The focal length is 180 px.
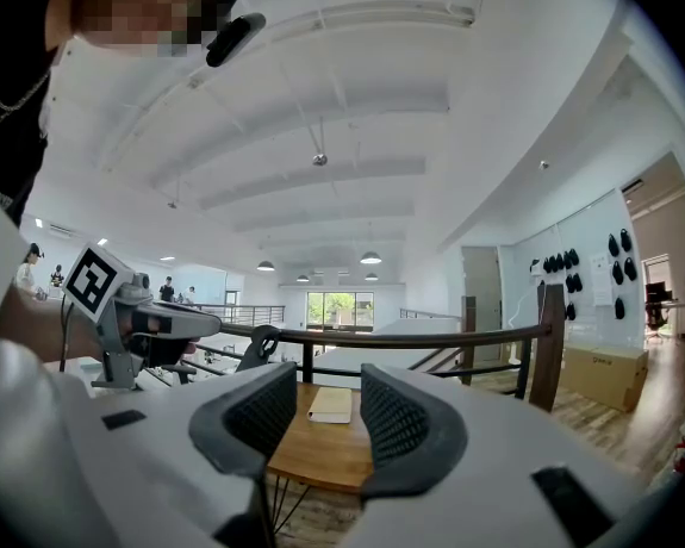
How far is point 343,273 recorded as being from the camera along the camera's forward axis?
5972mm

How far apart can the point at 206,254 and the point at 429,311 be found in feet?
21.23

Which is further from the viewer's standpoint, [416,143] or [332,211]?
[332,211]

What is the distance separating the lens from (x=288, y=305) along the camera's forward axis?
5.98 metres

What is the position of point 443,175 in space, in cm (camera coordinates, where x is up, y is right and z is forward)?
(140.9, 148.4, 224.6)

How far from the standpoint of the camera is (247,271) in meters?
5.57

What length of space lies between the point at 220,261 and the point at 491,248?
7138mm

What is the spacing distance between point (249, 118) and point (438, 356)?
4.11 metres

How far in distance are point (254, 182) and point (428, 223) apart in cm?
368.6

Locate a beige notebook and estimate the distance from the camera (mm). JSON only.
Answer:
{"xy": [332, 404], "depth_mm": 624}

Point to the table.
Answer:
(317, 458)

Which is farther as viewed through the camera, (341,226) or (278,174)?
(341,226)

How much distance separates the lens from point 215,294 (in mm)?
5123

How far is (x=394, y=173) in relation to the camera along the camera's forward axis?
3.07m

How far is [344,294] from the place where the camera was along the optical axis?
6044 mm

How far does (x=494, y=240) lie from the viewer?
3.08 metres

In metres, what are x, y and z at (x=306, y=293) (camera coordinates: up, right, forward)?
(-0.686, -1.231, 6.100)

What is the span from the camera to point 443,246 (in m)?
2.85

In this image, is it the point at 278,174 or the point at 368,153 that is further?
the point at 278,174
